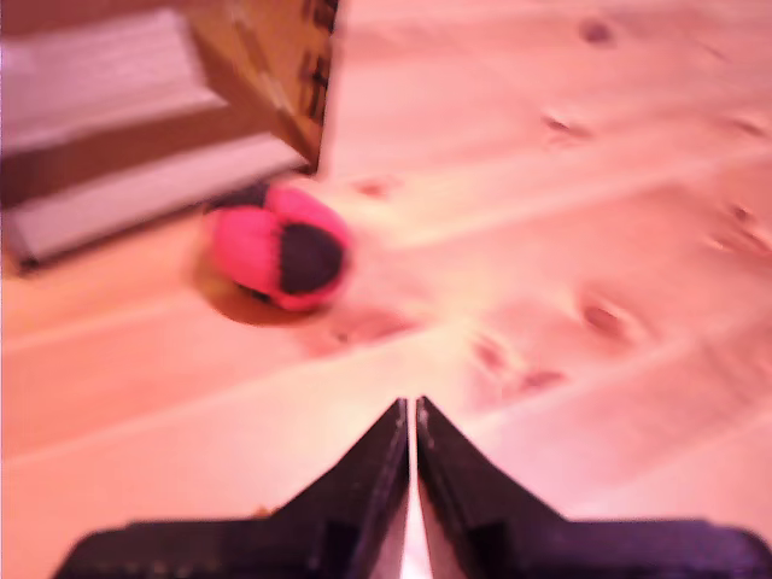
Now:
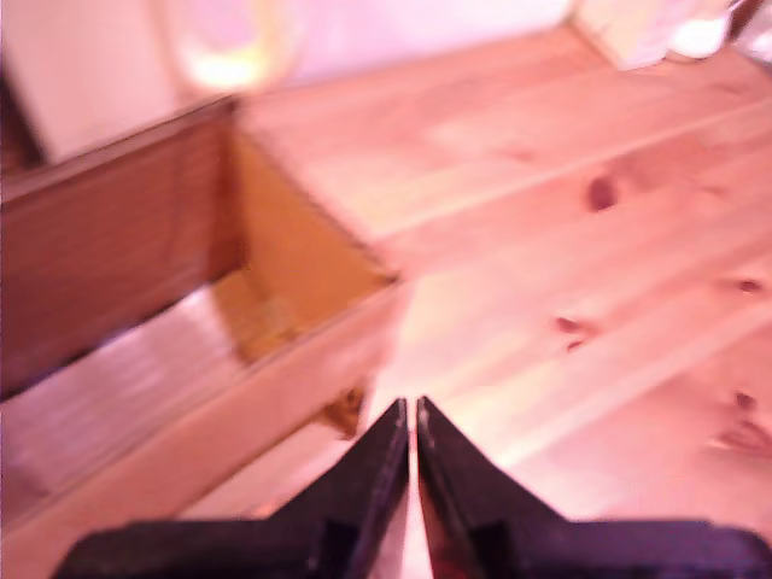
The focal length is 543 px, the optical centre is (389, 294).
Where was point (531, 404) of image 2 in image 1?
[534, 186]
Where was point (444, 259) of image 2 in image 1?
[451, 57]
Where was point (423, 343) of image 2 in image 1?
[422, 118]
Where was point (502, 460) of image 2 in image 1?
[498, 225]
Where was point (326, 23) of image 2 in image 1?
out of view
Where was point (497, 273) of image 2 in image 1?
[507, 78]
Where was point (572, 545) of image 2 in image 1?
on the gripper
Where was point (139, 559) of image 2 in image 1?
on the gripper
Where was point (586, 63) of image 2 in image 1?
out of view
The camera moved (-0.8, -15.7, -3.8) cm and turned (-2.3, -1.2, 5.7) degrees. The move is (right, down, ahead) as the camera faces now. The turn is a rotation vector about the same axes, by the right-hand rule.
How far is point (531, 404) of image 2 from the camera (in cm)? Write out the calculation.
Same point in image 1: (534, 186)
Lens distortion: small
Corrected for the turn = (534, 186) rotated by (2.3, 1.2, -5.7) degrees = (535, 148)
Disparity in y = 148 - 404 = -256 px
Pixels from centre = 148 - 294 = -146 px
Depth = (focal length · move down - pixels from centre · move ahead) / disparity = (543 · (-15.7) - (-146) · (-3.8)) / (-256) = (-8525.1 - 554.8) / (-256) = -9079.9 / (-256) = 35.5 cm
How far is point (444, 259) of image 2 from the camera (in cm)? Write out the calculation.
Same point in image 1: (451, 57)
Lens distortion: small
Corrected for the turn = (451, 57) rotated by (2.3, 1.2, -5.7) degrees = (438, 24)
Disparity in y = 24 - 259 = -235 px
Pixels from centre = 24 - 294 = -270 px
Depth = (focal length · move down - pixels from centre · move ahead) / disparity = (543 · (-15.7) - (-270) · (-3.8)) / (-235) = (-8525.1 - 1026) / (-235) = -9551.1 / (-235) = 40.6 cm
